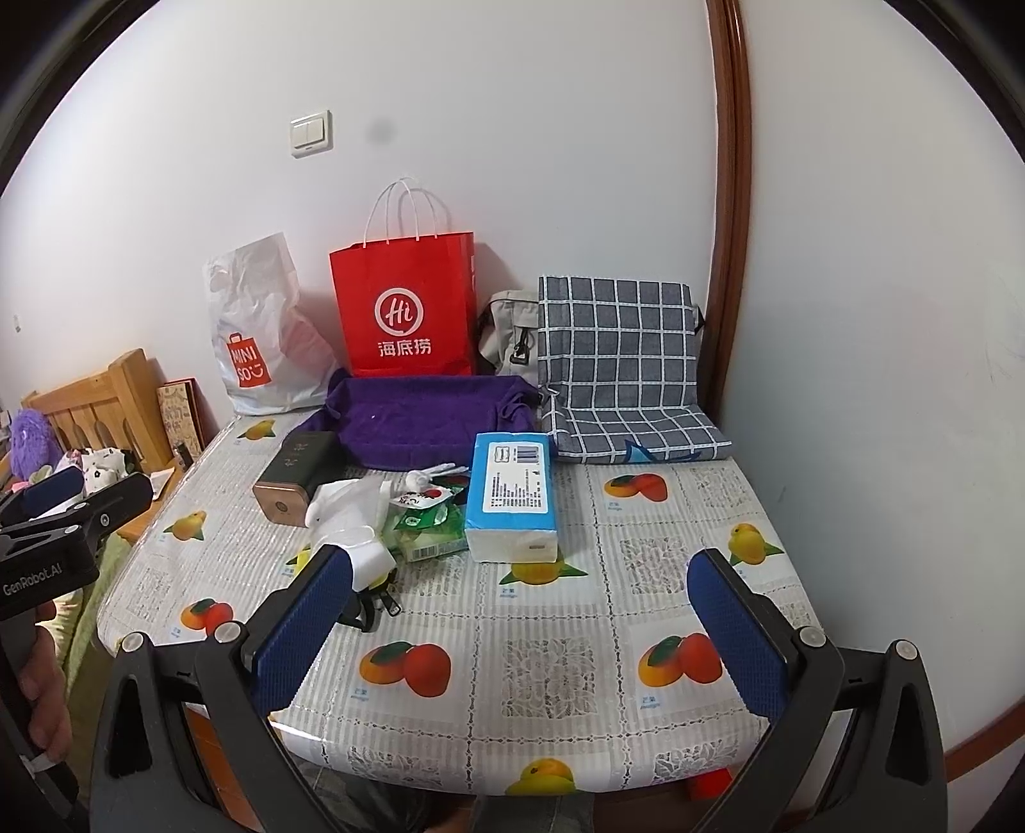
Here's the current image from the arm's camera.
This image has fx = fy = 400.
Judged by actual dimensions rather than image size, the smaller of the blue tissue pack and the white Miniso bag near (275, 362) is the blue tissue pack.
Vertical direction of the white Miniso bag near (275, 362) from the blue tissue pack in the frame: up
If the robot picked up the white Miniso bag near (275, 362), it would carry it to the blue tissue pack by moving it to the right in the frame.
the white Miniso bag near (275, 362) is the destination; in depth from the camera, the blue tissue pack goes farther
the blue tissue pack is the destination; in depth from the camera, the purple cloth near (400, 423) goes closer
